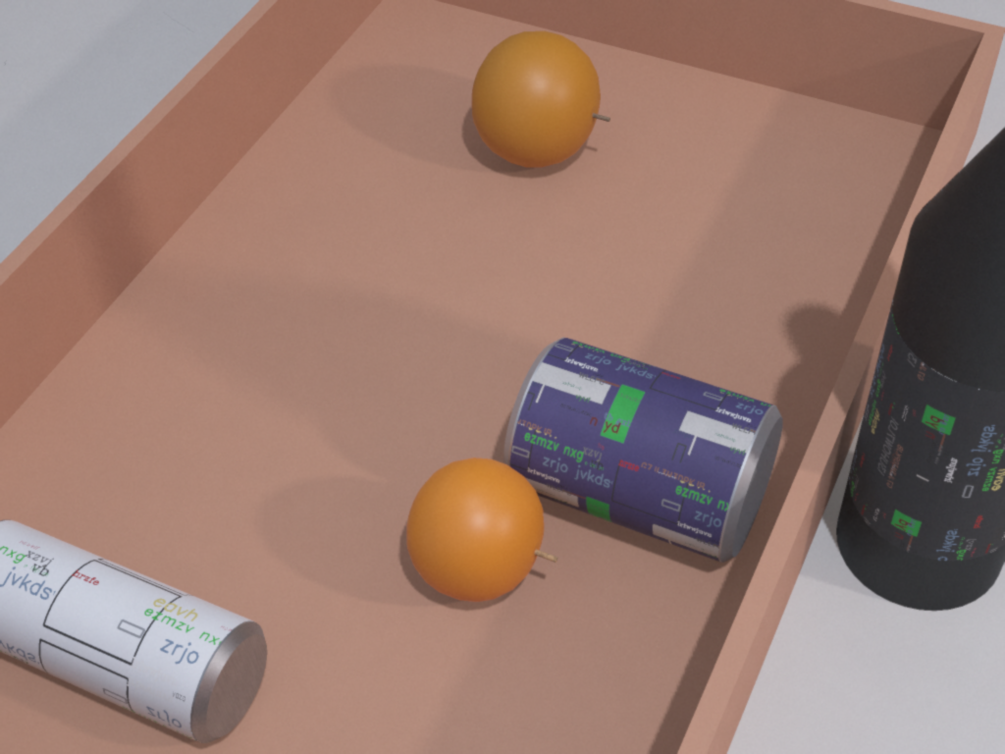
From this vantage point, how far off is pixel (68, 327)?
(1) 0.756 m
(2) 0.346 m
1
ok so pixel (460, 387) and the can at (644, 447), which one is further away from the camera in this shot
(1) pixel (460, 387)
(2) the can at (644, 447)
1
Which object has the greater depth, pixel (839, 412) or pixel (98, 194)?
(1) pixel (839, 412)
(2) pixel (98, 194)
2
Which has the larger distance to the camera, pixel (929, 429) or pixel (0, 238)?
(1) pixel (929, 429)
(2) pixel (0, 238)
2
What's the distance to pixel (613, 162) from the camera position?
(1) 0.851 m
(2) 2.071 m
(3) 1.328 m
(4) 3.231 m
1
Give an estimate of the distance between pixel (68, 327) and the can at (644, 447).
(1) 1.079 m
(2) 0.321 m
(3) 0.720 m
(4) 0.480 m
2
how far away is pixel (0, 238) from pixel (613, 162)
(1) 0.083 m
(2) 0.171 m
(3) 0.040 m
(4) 0.356 m
4
